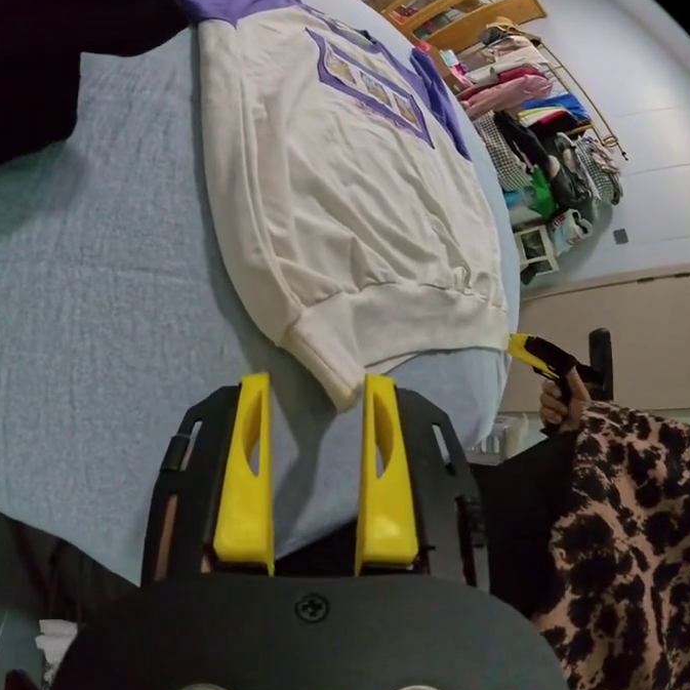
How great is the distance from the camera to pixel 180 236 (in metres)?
0.145

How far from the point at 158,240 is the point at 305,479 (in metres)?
0.174

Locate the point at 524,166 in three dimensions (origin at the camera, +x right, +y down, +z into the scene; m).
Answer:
(1.051, -1.050, 1.344)

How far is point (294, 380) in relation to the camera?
7.21 inches

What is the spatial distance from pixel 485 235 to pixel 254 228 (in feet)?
1.507

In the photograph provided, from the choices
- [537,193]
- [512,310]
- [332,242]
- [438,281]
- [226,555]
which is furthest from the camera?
[537,193]

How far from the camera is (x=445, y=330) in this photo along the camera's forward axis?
312 mm

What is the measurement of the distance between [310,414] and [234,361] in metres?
0.063

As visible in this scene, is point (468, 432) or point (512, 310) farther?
point (512, 310)

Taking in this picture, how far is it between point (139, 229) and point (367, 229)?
17.6 cm

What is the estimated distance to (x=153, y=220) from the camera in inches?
5.30

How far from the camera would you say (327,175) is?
0.224 m

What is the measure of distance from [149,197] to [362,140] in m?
0.240

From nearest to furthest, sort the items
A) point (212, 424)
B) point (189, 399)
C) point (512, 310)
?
1. point (212, 424)
2. point (189, 399)
3. point (512, 310)

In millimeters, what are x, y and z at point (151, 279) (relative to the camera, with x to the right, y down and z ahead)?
(-102, -38, 131)

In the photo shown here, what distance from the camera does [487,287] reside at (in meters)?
0.413

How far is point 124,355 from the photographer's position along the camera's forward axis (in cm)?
11.7

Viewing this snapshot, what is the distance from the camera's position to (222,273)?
0.160 metres

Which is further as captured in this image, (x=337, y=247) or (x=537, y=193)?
(x=537, y=193)

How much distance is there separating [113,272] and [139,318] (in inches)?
1.17

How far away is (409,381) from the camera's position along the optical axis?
0.265 metres

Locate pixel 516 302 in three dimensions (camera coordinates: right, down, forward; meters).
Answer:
(0.388, -0.103, 0.598)

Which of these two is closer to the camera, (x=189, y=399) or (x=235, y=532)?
(x=235, y=532)
